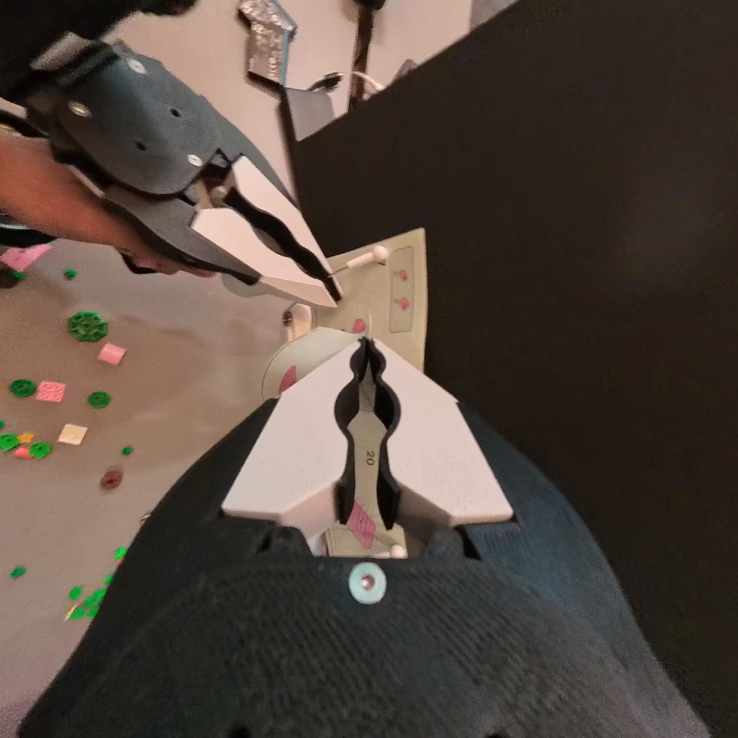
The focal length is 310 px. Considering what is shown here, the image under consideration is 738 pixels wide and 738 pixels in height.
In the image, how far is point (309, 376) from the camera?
10.6cm

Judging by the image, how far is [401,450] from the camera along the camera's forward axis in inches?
3.09

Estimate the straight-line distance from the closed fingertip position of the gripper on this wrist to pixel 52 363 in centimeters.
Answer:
32.5

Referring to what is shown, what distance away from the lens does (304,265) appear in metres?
0.214

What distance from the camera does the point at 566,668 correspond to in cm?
4.1

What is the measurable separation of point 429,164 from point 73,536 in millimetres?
443

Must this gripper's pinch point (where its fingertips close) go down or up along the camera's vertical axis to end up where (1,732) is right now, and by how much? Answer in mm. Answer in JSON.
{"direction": "down", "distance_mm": 348}

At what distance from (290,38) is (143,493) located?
1.776 ft

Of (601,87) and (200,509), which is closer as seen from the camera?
(200,509)

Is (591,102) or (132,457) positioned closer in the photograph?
(591,102)

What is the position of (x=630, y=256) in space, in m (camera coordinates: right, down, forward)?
(0.106, -0.045, 0.125)

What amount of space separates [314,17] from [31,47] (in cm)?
42.3

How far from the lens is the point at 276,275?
0.602ft

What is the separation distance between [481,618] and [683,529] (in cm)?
13.4

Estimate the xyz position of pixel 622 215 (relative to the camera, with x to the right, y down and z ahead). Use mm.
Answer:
(103, -62, 125)

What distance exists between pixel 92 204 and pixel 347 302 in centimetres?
14.4

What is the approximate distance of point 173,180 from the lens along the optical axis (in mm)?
147

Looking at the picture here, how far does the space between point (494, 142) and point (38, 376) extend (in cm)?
40.6

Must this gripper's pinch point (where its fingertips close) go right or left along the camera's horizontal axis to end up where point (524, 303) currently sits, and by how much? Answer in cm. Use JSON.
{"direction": "right", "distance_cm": 7.6}

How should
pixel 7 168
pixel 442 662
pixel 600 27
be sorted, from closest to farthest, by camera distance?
pixel 442 662 → pixel 600 27 → pixel 7 168

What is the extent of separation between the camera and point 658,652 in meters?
0.131

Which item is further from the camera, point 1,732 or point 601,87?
point 1,732

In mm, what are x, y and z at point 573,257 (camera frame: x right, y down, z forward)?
(90, -49, 137)

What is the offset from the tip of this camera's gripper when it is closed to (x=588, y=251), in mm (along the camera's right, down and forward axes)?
(95, -36, -19)

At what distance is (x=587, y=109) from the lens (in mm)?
130

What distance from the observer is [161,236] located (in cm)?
14.3

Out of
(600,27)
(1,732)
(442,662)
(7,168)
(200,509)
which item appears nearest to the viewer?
(442,662)
